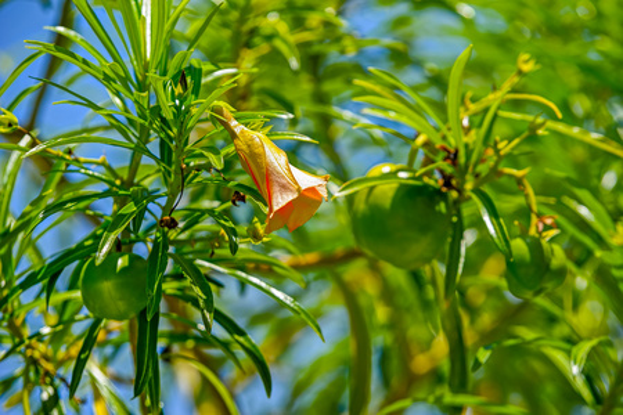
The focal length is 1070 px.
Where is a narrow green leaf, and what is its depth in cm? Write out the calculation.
Pixel: (269, 292)
Endpoints: (195, 260), (321, 331)
Size in the image = √((321 − 195)² + (331 − 260)²) = 145 px
True size ≈ 6.0 cm
Depth = focal length × true size / size in the image = 1070 × 6.0 / 145 = 44.3 cm
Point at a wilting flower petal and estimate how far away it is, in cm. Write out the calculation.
Pixel: (276, 176)
Endpoints: (218, 107), (309, 217)
Size in the image = √((309 − 218)² + (217 − 107)²) = 143 px
True size ≈ 5.2 cm
Depth = focal length × true size / size in the image = 1070 × 5.2 / 143 = 38.9 cm
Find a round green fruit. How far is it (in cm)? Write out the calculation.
Pixel: (400, 220)
Endpoints: (353, 197), (445, 242)
Size in the image = √((445 − 353)² + (242 − 197)²) = 102 px
True size ≈ 4.6 cm
Depth = focal length × true size / size in the image = 1070 × 4.6 / 102 = 48.3 cm
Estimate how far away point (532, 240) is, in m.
0.48
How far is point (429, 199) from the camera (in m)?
0.48
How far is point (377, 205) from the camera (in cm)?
48.4
